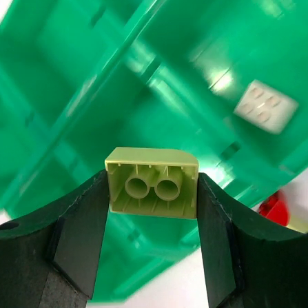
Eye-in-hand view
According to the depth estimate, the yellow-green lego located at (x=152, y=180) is 136mm from the camera.
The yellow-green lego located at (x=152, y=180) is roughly 45mm across.
